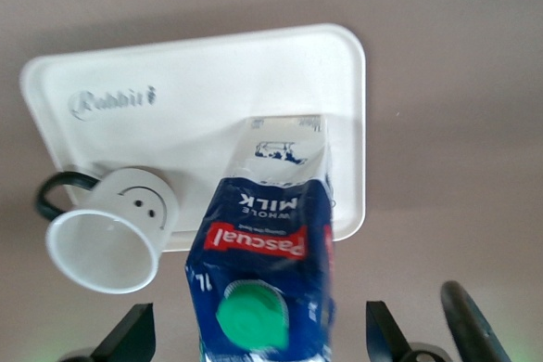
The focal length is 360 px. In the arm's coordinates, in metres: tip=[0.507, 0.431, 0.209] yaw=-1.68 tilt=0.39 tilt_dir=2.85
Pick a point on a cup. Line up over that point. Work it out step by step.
Cup: pixel (107, 242)
Where the gripper would land: (260, 307)
Offset right in the picture ≈ -0.178 m
Offset up in the picture ≈ -0.098 m, after correcting for the viewing angle (in raw pixels, the point is above the landing spot)
Picture right, in the arm's axes = (cos(yaw), sin(yaw)) = (cos(-1.68), sin(-1.68)) = (-0.109, -0.994)
Picture up, in the arm's axes = (-sin(yaw), cos(yaw)) = (0.994, -0.109)
Move = offset right × picture right + offset up × picture up = -0.178 × (-0.109, -0.994) + (-0.098) × (0.994, -0.109) = (-0.078, 0.188) m
New position = tip + move = (0.507, 0.431) + (-0.078, 0.188) = (0.429, 0.619) m
Distance to move = √((-0.078)² + 0.188²) = 0.204 m
Lined up before the move (within 0.02 m)? 0.204 ≥ 0.02, so no
